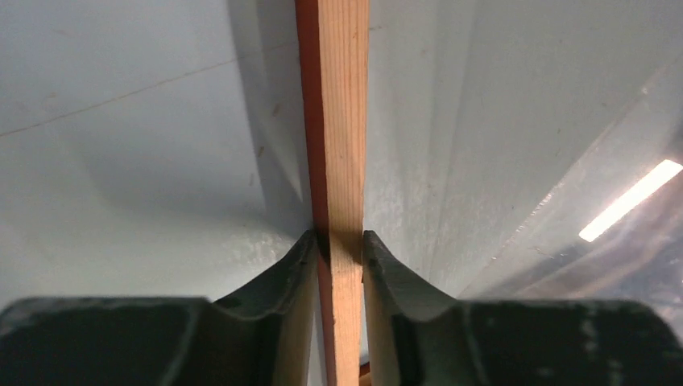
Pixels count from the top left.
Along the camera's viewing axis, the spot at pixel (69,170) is 3.8 in out.
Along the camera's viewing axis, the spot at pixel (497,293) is 11.4 in out.
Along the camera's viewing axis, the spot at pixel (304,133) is 4.8 in out.
